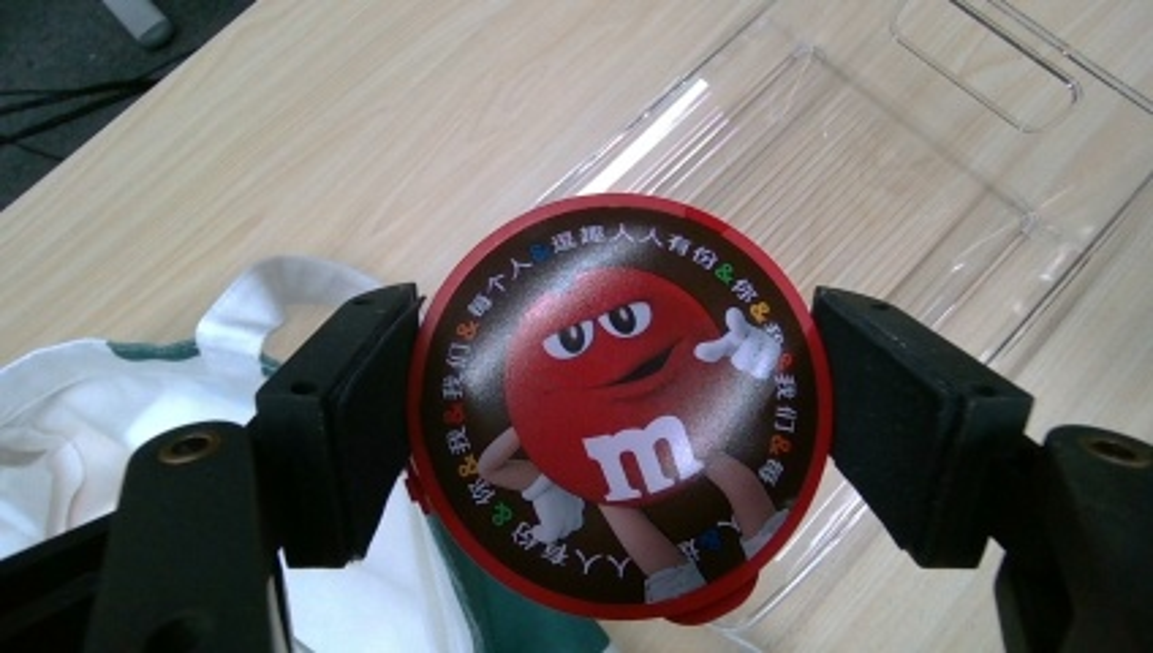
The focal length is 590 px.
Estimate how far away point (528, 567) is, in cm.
7.7
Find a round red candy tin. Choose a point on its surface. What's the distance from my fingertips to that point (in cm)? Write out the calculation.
Where the fingertips would meet: at (629, 337), depth ~ 11.2 cm
Round red candy tin: at (621, 409), depth ~ 8.0 cm
Ahead = object depth - fingertip depth = 8.0 - 11.2 = -3.2 cm
Right of the fingertips ~ -0.4 cm
Down from the fingertips ~ 0.9 cm
Distance = sqrt(ahead**2 + right**2 + down**2) = sqrt((-3.2)**2 + (-0.4)**2 + 0.9**2) = 3.3 cm
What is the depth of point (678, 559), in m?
0.077
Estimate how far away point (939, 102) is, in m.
0.317
